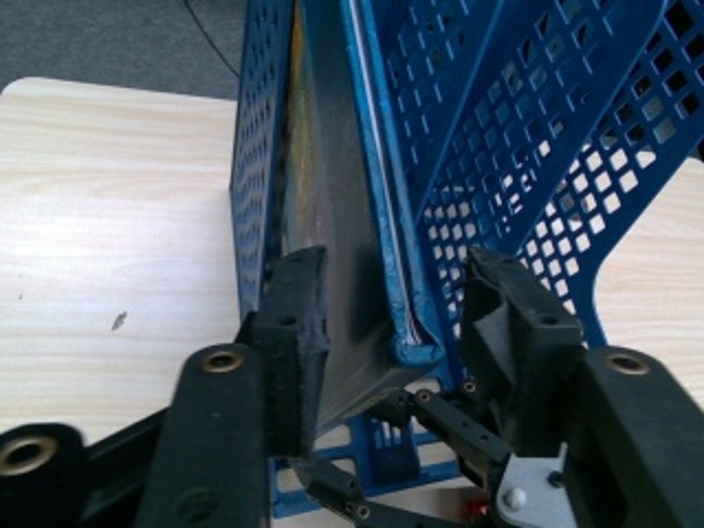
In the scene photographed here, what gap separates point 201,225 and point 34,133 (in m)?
0.155

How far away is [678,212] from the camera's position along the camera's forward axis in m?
0.561

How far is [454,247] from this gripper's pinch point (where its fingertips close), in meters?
0.280

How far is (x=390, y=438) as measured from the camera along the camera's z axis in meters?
0.314

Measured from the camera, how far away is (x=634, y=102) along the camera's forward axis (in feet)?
1.023

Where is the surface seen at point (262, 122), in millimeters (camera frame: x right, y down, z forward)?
(-45, -71, 240)

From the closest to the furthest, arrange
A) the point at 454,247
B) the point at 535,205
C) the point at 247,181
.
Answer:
the point at 535,205 < the point at 247,181 < the point at 454,247

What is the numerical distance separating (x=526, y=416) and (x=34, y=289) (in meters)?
0.367

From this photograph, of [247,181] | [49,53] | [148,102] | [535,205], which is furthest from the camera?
[49,53]

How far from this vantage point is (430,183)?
0.815 feet

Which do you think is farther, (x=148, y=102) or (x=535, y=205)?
(x=148, y=102)

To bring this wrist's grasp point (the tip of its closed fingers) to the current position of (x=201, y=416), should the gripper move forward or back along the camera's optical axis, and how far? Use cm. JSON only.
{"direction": "back", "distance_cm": 5.4}

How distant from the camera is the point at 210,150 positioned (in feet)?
1.398

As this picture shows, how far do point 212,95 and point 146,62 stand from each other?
0.593 ft

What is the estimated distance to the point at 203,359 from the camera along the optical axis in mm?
70

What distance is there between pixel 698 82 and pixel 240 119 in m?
0.280

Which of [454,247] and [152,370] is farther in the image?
[454,247]

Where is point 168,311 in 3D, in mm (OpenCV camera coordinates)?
(-138, 35, 360)

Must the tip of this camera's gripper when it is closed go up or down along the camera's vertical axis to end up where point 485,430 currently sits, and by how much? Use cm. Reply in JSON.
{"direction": "down", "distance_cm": 6.8}

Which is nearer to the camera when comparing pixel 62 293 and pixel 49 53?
pixel 62 293

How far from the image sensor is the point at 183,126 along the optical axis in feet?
1.409

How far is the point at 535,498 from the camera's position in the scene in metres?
0.188

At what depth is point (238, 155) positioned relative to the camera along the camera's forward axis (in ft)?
1.123

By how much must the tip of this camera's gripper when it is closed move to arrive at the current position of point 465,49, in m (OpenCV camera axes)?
(0.039, -0.101, 0.095)

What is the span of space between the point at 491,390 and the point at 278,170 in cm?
16.3

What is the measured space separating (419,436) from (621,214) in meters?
0.217

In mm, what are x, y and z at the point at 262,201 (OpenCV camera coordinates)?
(-47, -33, 251)
